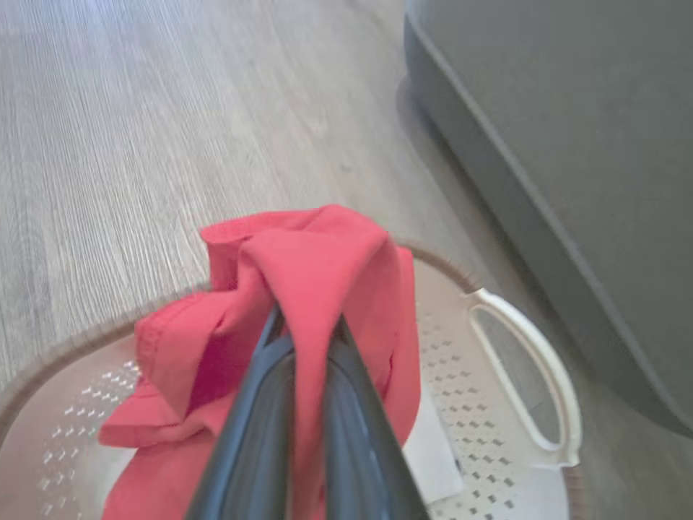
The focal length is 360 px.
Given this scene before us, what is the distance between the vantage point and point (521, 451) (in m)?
0.245

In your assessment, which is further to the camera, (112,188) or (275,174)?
(275,174)

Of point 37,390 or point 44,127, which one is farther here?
point 44,127

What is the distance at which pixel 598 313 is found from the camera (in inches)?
13.22

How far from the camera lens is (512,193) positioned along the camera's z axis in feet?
1.206

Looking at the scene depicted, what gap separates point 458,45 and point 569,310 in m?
0.289

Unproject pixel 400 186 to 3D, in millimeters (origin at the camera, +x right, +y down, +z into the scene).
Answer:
(68, -96, 461)

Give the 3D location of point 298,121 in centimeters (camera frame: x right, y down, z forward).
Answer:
(-6.3, -18.0, 44.8)

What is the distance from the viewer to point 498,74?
1.084 feet

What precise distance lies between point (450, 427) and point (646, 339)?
0.587ft

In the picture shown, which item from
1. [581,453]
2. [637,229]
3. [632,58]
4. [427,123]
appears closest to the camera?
[632,58]

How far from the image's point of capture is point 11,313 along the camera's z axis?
27.9 cm

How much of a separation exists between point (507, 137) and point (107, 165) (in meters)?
0.409

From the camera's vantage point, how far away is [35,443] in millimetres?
160

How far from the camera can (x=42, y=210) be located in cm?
31.4

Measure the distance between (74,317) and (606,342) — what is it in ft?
1.603

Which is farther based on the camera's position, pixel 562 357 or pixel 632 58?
pixel 562 357

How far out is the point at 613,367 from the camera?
34.9 centimetres

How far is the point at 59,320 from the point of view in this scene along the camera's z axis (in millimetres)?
290

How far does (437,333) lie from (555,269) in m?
0.163

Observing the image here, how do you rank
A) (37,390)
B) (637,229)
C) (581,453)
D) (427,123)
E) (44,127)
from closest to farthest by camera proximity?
(37,390) → (637,229) → (44,127) → (581,453) → (427,123)

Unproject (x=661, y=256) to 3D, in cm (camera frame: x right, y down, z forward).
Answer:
(23.7, -0.3, 27.6)

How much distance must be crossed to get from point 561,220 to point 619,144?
0.078m
